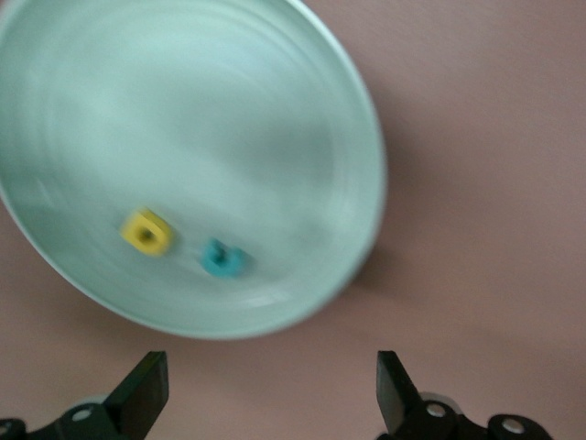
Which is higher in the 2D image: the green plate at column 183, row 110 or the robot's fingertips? the green plate at column 183, row 110
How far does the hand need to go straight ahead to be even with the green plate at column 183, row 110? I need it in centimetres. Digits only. 3
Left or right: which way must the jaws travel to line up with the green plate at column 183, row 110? left
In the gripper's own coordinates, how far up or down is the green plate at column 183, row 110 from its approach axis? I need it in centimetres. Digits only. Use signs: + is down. -12
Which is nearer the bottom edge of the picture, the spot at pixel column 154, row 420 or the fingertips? the spot at pixel column 154, row 420
